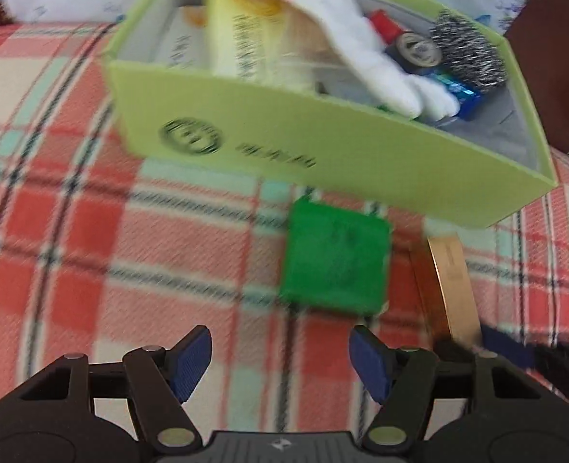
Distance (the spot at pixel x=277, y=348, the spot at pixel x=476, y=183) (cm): 15.6
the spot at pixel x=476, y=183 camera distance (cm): 19.6
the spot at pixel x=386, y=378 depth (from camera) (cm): 9.3
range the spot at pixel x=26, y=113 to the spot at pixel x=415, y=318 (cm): 32.0
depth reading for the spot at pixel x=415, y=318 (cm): 22.2
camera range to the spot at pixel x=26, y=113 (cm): 20.9
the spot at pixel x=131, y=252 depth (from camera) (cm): 19.6
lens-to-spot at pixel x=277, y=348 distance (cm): 19.6
